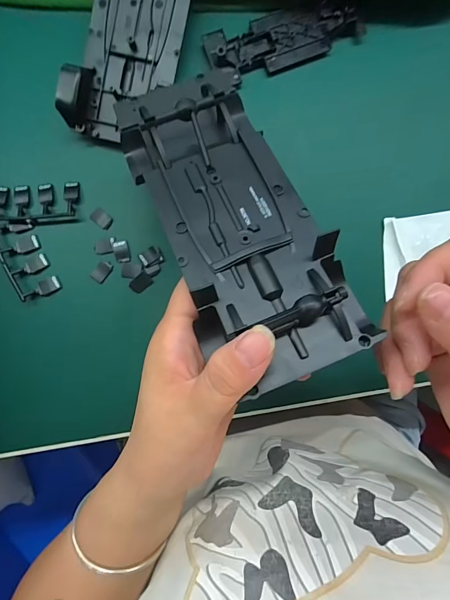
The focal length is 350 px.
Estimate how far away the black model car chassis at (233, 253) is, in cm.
16.9
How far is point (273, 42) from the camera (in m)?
0.267
